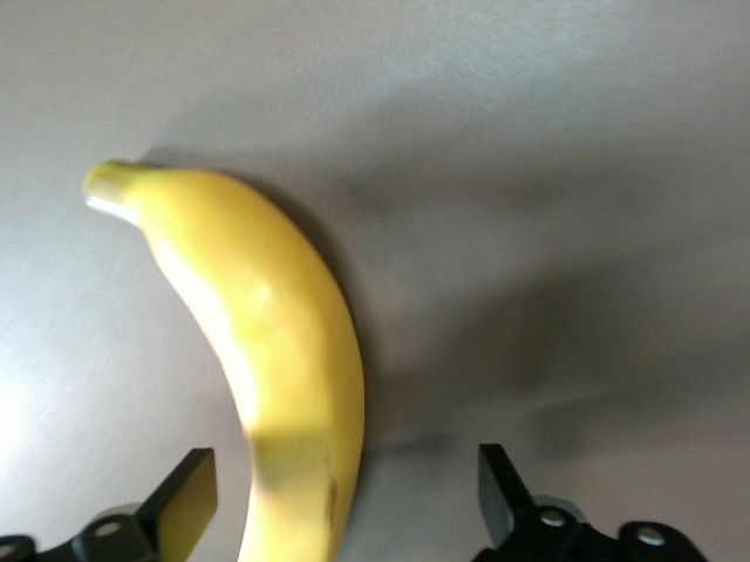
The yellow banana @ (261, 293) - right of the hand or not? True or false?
False.
